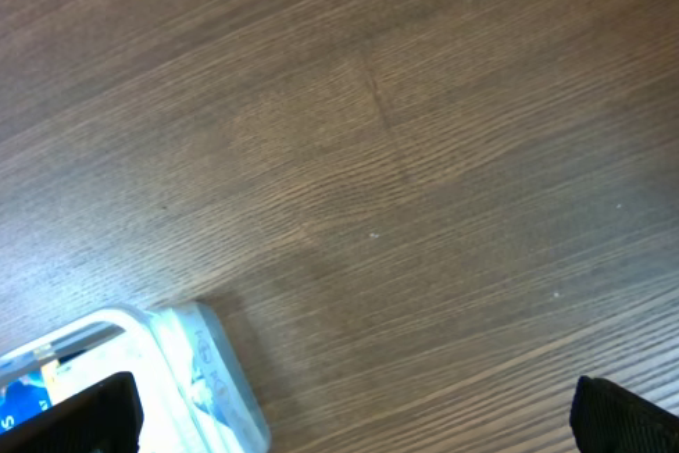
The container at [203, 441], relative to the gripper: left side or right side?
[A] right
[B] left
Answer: B
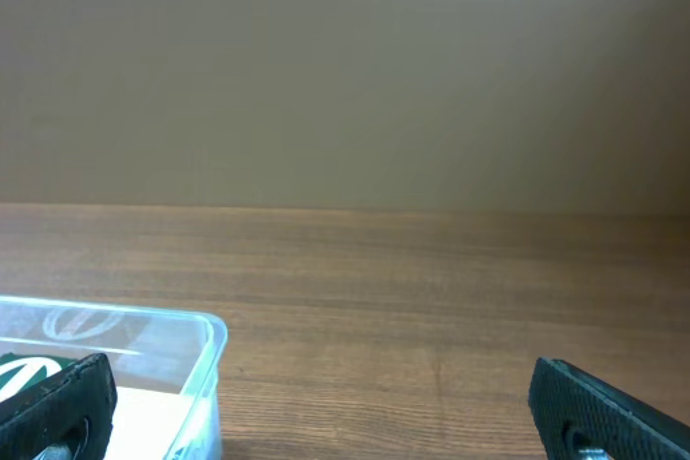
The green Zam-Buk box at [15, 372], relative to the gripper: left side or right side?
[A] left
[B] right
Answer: A
